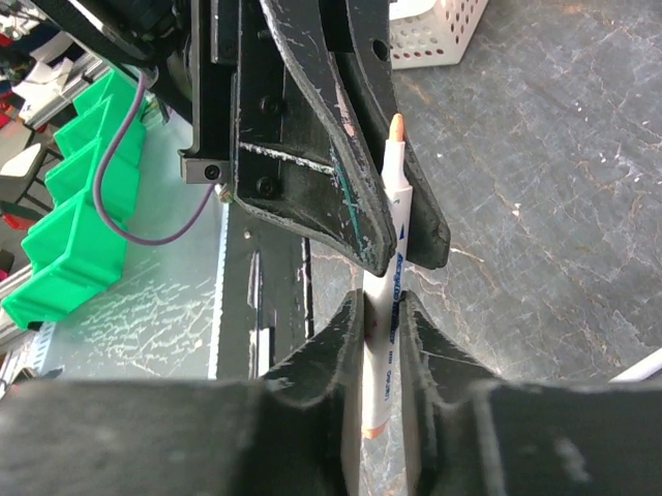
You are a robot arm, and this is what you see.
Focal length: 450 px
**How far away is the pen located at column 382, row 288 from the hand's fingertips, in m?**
0.015

